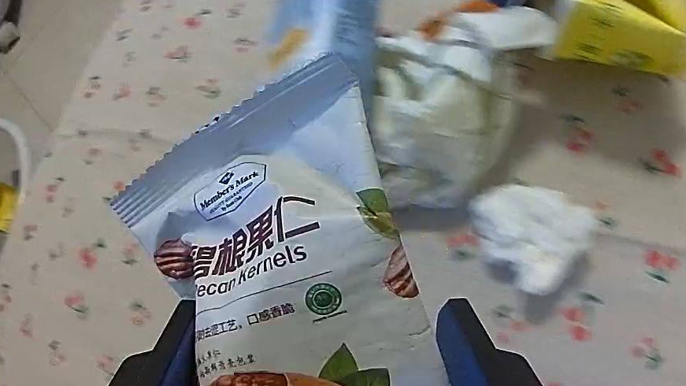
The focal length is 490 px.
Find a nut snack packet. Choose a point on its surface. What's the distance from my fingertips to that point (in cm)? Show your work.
Where the fingertips would meet: at (328, 320), depth ≈ 12.9 cm
Nut snack packet: at (265, 220), depth ≈ 11.1 cm
Ahead = object depth − fingertip depth = 11.1 − 12.9 = -1.8 cm
Right of the fingertips ≈ -1.5 cm
Down from the fingertips ≈ -2.9 cm
Straight-line distance = √(ahead² + right² + down²) = √((-1.8)² + (-1.5)² + (-2.9)²) = 3.7 cm
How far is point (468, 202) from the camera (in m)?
0.185
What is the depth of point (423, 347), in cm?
10.0
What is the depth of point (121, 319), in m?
0.208
